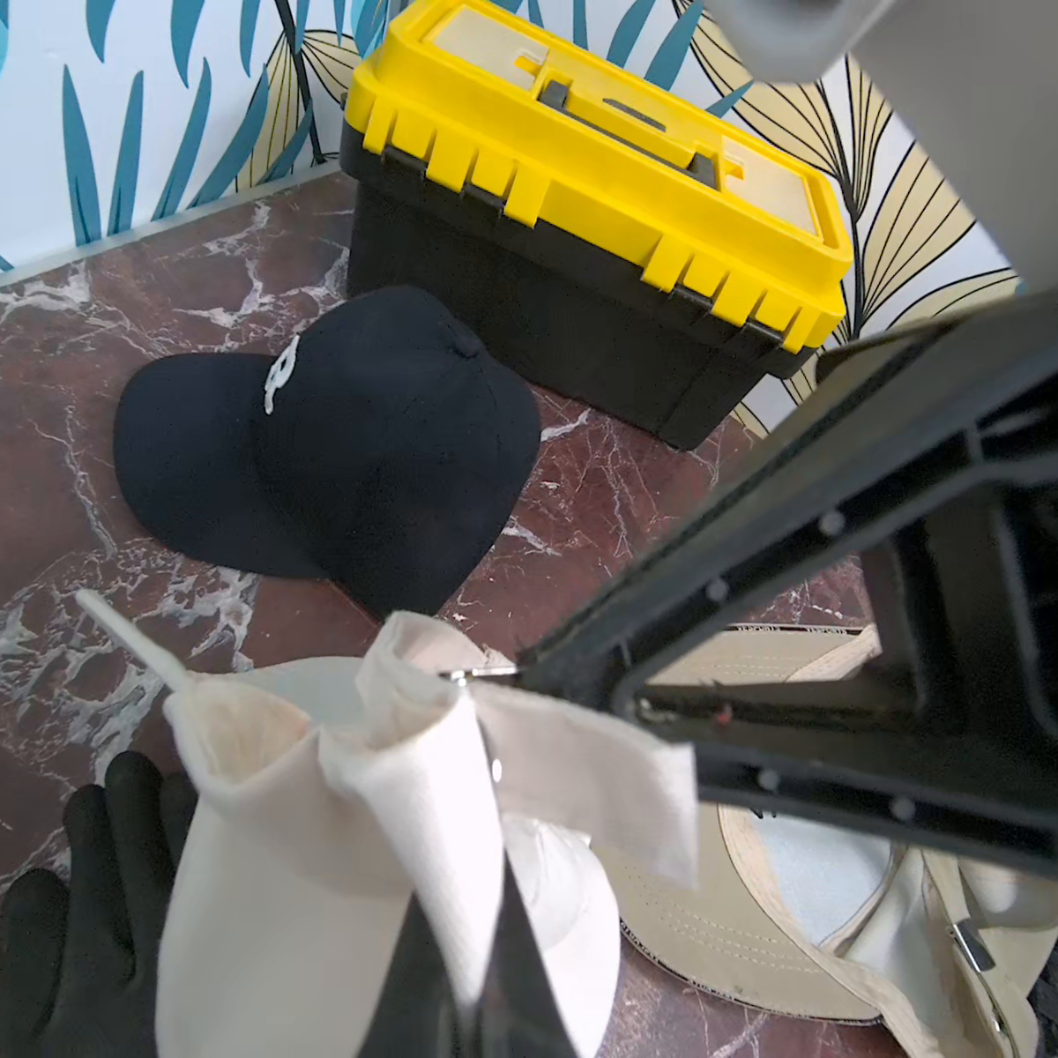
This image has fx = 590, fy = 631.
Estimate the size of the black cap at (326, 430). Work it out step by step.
Actual span ≈ 24.7 cm
Opposite edges: (137, 370), (521, 493)
Apparent span = √((521 − 137)² + (493 − 370)²) = 403 px
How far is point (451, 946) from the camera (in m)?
0.07
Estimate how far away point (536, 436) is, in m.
0.34
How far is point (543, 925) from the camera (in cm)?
11.3
